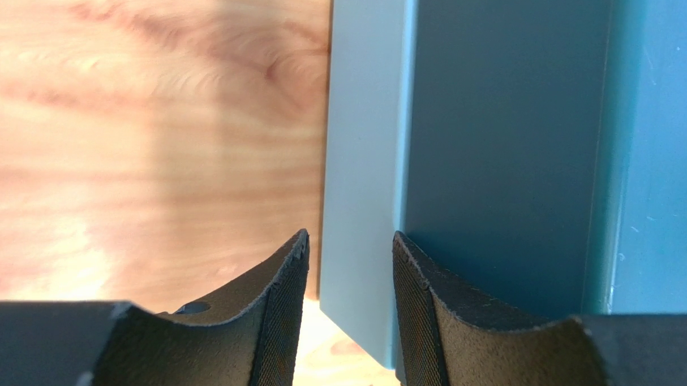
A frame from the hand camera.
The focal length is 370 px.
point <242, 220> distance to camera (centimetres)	20.5
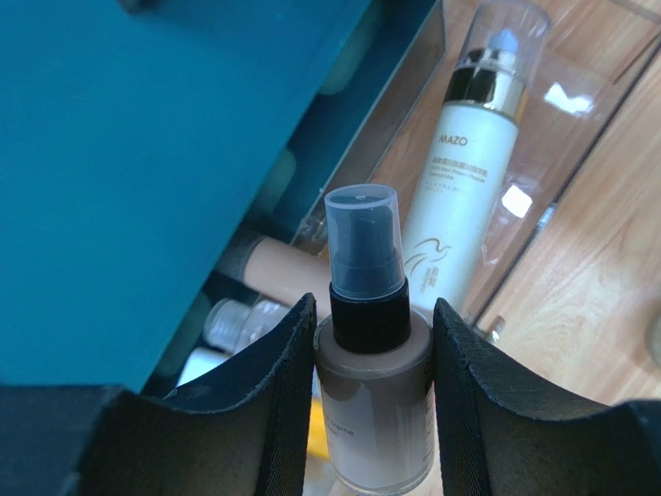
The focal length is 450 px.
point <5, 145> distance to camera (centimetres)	25.4
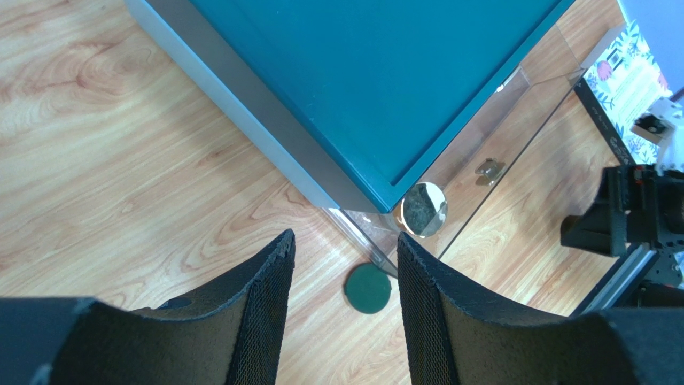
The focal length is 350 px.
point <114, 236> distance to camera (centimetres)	29.5
